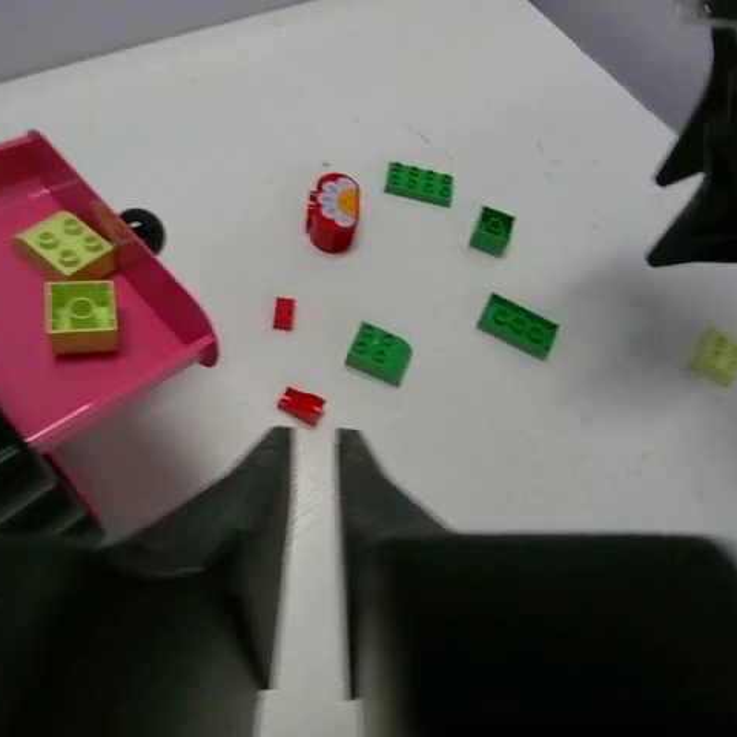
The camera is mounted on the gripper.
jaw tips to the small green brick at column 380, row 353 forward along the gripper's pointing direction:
22.4 cm
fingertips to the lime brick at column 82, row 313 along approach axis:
13.1 cm
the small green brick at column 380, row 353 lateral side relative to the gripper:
right
